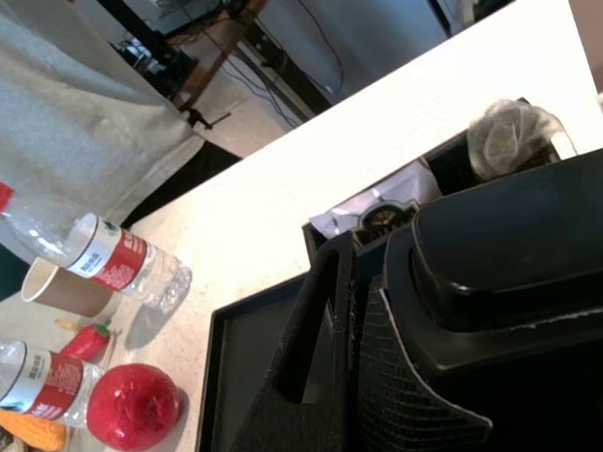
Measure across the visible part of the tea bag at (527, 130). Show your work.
Actual size ≈ 5.2 cm
Opposite edges: (467, 148), (560, 121)
Apparent size = √((560 - 467)² + (148 - 121)²) = 97 px
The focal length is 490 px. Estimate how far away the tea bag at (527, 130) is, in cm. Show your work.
Depth = focal length · actual size / apparent size = 490 · 5.2 / 97 = 26.3 cm
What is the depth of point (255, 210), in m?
0.549
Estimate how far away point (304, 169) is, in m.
0.526
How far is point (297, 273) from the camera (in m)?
0.465
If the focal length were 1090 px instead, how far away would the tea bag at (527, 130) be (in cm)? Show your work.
Depth = focal length · actual size / apparent size = 1090 · 5.2 / 97 = 58.4 cm
